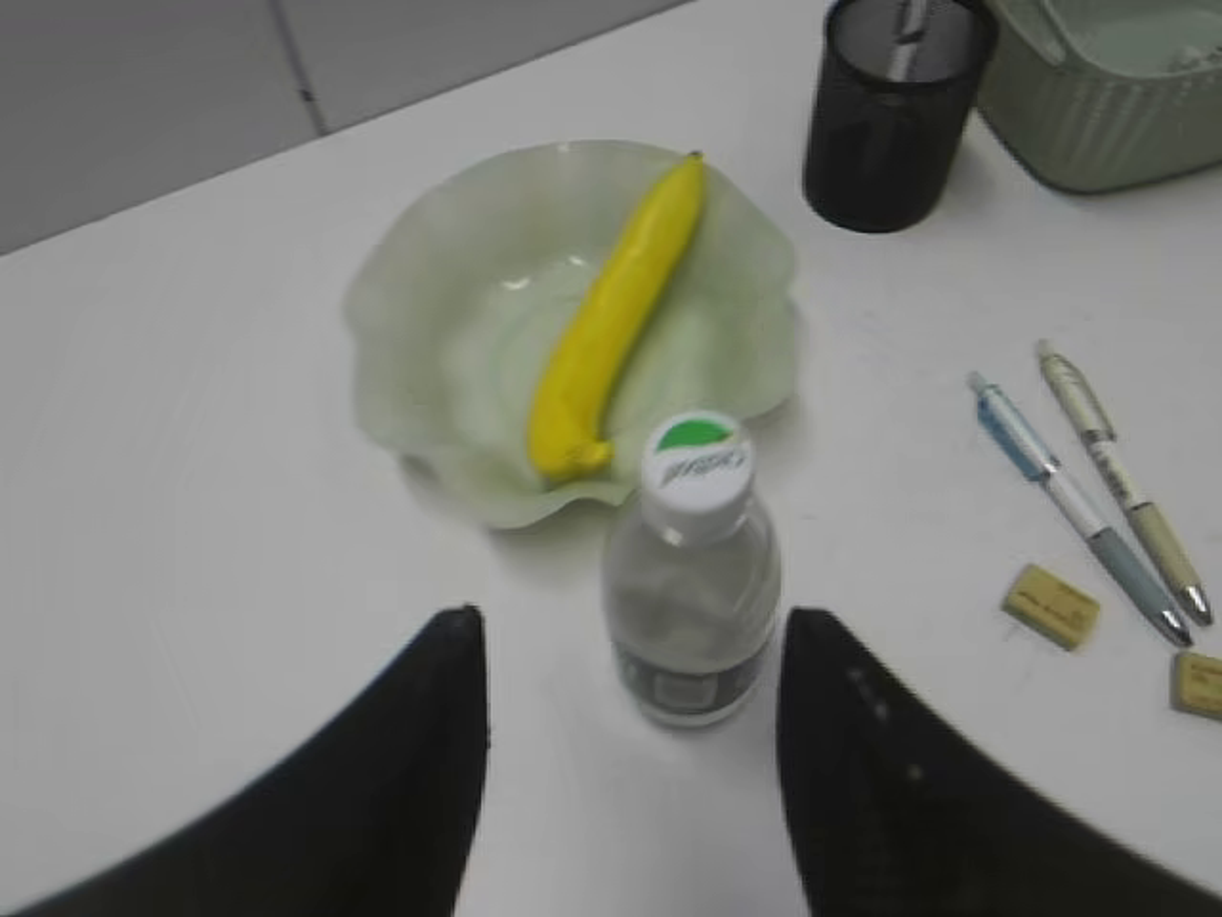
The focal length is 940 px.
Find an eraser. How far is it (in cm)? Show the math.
Pixel: (1041, 600)
Edges: (1037, 631), (1066, 584)
Apparent size = √((1066 - 1037)² + (631 - 584)²) = 55 px
Actual size ≈ 2.3 cm
Distance from the camera = focal length × actual size / apparent size = 940 × 2.3 / 55 = 39.3 cm
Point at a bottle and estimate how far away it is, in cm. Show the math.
Pixel: (690, 558)
Edges: (604, 568), (779, 568)
Apparent size = 779 - 604 = 175 px
Actual size ≈ 5.4 cm
Distance from the camera = focal length × actual size / apparent size = 940 × 5.4 / 175 = 29.0 cm
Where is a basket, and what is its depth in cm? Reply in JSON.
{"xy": [1100, 90], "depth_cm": 43.9}
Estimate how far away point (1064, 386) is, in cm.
44.0
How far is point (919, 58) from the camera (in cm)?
47.1
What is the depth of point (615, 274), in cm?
44.5
